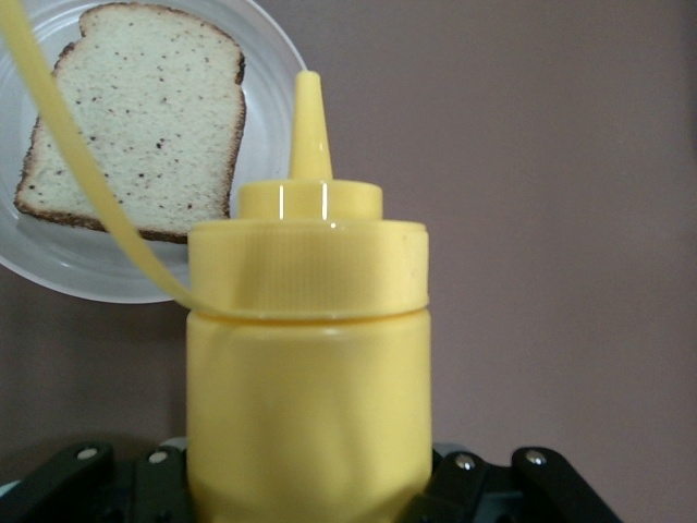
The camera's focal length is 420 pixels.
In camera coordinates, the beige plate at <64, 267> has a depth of 0.21 meters.
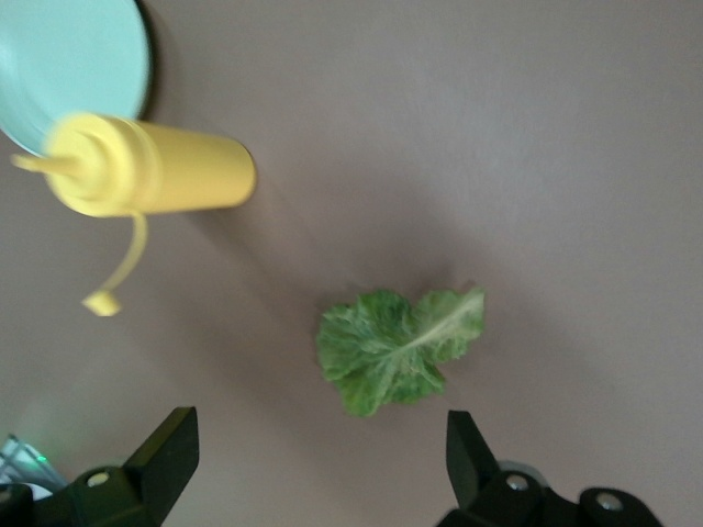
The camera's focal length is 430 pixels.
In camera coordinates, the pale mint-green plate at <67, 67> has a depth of 0.42 meters.
